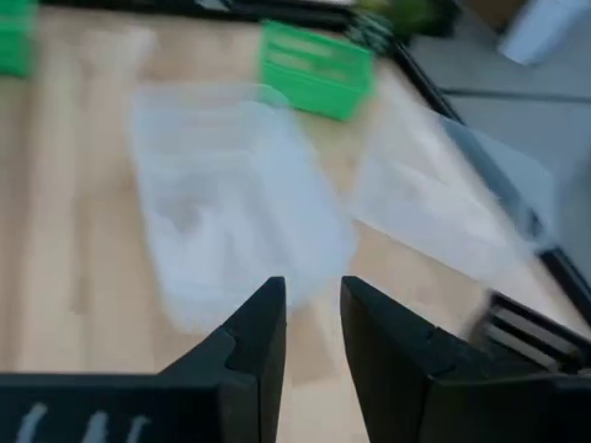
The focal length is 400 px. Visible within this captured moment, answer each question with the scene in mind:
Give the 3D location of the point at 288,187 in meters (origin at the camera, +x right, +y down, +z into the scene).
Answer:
(-0.008, -0.037, 0.433)

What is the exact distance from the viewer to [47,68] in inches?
17.55

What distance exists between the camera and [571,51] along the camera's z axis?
3.157 meters

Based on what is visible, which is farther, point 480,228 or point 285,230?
point 480,228

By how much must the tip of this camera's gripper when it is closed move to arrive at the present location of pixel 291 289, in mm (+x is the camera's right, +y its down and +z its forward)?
(-8, 42, 248)

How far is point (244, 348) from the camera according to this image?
2.54 inches

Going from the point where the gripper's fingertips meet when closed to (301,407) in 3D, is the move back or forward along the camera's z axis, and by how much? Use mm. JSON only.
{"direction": "forward", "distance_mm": 190}

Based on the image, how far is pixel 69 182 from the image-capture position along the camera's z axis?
0.362 meters

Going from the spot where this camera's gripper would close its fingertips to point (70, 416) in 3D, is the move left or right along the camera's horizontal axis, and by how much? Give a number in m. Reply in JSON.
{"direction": "left", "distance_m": 0.024}

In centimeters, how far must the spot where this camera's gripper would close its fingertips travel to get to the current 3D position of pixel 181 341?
22.8

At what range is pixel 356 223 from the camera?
430 millimetres

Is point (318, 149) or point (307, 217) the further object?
point (318, 149)

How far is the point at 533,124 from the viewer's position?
2.341 metres

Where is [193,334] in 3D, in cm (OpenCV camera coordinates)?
(-8.0, 8.9, 31.0)

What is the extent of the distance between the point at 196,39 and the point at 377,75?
279 millimetres

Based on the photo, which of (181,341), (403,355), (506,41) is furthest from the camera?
(506,41)

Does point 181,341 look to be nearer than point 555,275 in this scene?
Yes

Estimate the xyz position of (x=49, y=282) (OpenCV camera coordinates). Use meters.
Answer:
(-0.194, 0.048, 0.302)

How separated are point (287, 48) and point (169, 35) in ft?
0.548

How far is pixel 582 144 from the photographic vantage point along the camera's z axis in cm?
235.0

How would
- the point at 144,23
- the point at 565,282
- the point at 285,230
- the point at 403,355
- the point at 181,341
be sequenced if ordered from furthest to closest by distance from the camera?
the point at 144,23 → the point at 565,282 → the point at 285,230 → the point at 181,341 → the point at 403,355

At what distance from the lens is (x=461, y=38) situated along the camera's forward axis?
2820mm

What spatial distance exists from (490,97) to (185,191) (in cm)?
246.7

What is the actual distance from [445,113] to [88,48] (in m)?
0.496

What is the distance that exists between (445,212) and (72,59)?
483 millimetres

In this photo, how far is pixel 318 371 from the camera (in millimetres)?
320

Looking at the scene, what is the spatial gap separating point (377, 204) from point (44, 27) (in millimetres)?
472
